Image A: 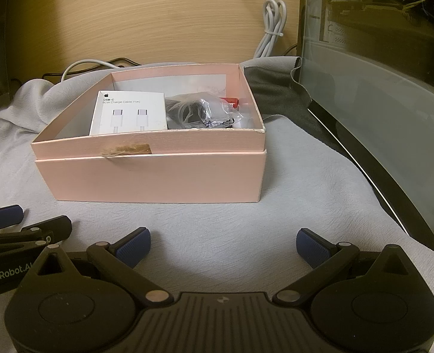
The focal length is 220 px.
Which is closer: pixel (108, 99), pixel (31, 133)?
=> Pixel (108, 99)
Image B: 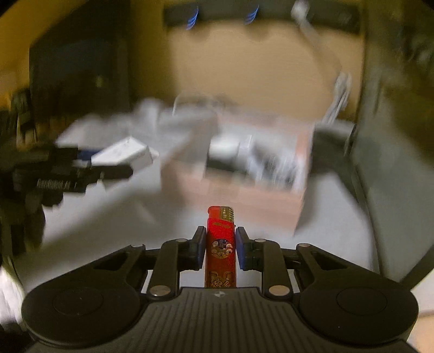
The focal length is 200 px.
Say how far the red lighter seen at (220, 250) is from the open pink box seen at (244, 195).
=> ~136 millimeters
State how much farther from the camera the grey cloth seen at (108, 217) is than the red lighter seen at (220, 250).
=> ~164 millimeters
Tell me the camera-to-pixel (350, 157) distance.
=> ~348 millimeters
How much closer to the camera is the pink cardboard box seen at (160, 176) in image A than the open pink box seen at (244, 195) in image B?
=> 79 millimeters
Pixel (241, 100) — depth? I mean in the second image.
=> ~493 millimeters
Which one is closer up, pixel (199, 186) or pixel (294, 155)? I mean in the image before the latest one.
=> Pixel (199, 186)
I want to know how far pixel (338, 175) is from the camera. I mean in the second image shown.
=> ~341 millimeters
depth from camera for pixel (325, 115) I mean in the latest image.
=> ~408 millimeters
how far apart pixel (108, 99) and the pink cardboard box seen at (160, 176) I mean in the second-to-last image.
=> ~96 millimeters
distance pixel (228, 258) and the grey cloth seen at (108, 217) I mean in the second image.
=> ~239 millimeters
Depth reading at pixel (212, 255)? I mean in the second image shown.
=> ~113 millimeters
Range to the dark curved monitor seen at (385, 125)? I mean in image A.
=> ~159 millimeters
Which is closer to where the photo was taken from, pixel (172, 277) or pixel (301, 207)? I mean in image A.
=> Pixel (172, 277)
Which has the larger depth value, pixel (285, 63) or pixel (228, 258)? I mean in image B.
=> Pixel (285, 63)
